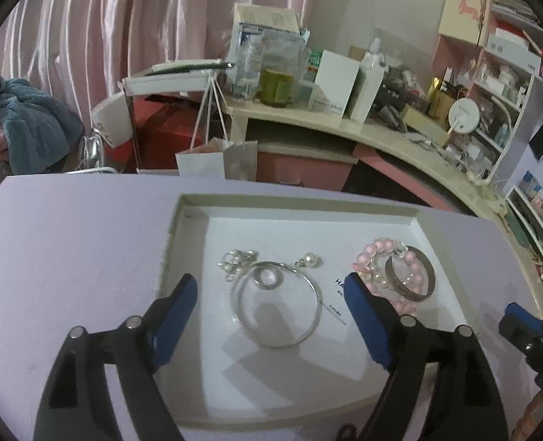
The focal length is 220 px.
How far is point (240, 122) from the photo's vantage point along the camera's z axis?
0.48 meters

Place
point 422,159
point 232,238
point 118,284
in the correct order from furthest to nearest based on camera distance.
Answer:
point 422,159, point 232,238, point 118,284

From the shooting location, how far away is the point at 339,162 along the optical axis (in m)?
0.63

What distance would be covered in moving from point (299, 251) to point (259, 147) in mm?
412

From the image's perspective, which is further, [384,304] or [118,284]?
[118,284]

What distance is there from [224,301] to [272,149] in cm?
47.6

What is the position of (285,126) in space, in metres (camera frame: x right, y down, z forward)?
(0.042, -0.275, 0.611)

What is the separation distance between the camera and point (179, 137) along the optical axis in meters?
0.47

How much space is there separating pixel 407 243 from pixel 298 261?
0.503ft

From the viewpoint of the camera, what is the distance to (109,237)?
17.5 centimetres

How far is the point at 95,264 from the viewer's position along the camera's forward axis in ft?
0.50

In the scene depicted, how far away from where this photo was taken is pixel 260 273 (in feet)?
0.60

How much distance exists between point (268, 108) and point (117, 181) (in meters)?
0.40

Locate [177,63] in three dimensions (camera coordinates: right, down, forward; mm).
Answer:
(-317, -533, 566)

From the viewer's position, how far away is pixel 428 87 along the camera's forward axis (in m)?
0.72

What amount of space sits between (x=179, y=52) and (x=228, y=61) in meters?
0.27

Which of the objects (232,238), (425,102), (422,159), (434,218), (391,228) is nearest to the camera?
(232,238)

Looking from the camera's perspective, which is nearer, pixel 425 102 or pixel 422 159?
pixel 422 159

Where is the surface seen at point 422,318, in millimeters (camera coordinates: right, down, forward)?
(154, 100, 172)

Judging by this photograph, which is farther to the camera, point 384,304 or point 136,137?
point 136,137

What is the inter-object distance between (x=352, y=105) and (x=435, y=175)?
325mm

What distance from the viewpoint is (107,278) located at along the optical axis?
0.486 ft

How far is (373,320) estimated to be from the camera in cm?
7.7
